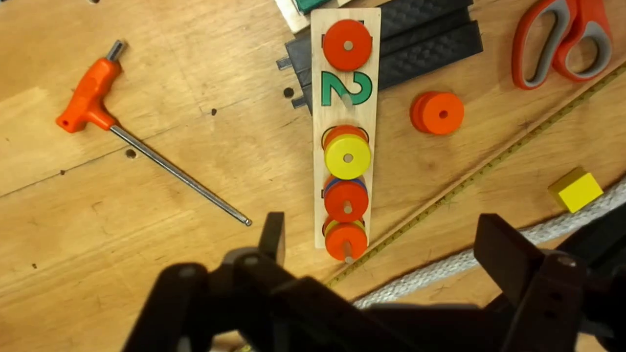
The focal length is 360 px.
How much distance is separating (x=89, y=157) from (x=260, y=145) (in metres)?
0.161

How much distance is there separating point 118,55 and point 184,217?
15.7cm

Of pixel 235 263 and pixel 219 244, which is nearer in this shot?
pixel 235 263

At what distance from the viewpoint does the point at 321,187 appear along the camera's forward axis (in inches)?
12.81

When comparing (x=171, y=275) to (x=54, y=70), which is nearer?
(x=171, y=275)

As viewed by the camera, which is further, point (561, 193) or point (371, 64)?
point (561, 193)

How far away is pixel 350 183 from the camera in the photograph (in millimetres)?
296

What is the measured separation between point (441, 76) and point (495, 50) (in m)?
0.049

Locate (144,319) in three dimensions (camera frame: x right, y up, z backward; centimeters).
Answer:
(-4.2, -3.5, -8.8)

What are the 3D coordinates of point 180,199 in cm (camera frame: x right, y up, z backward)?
(-13.2, -2.1, -35.3)

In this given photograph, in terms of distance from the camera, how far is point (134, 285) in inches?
15.15

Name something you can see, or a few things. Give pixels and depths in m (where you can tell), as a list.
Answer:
- tape measure (440,200): 0.339 m
- hex key (95,98): 0.306 m
- small wooden peg strip (318,112): 0.297 m
- orange ring (339,130)
- yellow ring (338,165)
- white rope (420,278)

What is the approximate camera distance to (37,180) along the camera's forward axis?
1.132ft

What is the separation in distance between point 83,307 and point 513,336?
0.447 m

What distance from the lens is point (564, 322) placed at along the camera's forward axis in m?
0.082

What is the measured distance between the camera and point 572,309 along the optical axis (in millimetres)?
87

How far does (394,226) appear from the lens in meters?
0.363

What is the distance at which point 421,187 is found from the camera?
1.147ft
